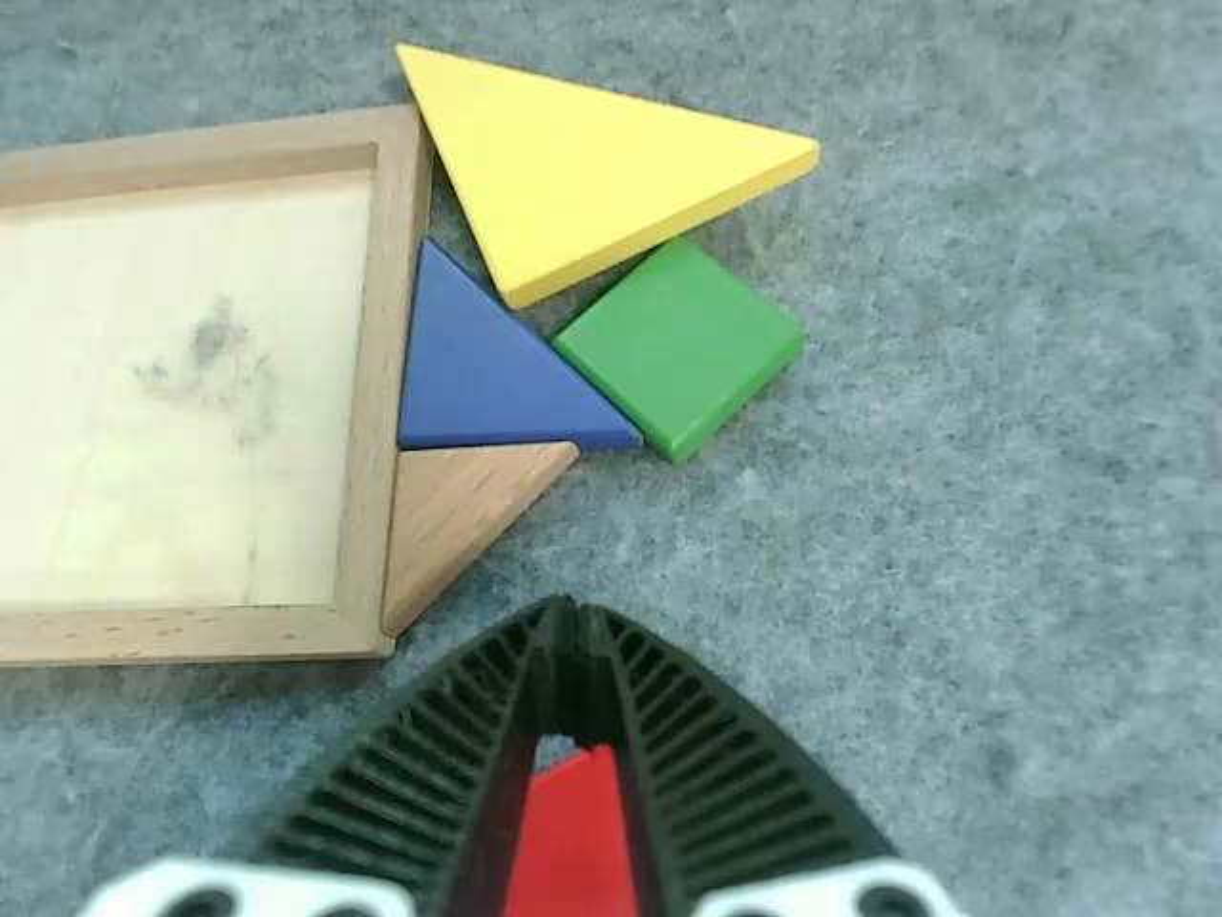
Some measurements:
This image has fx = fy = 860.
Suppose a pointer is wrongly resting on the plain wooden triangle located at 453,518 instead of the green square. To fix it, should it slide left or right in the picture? right
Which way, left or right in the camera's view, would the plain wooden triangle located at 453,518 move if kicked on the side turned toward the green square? left
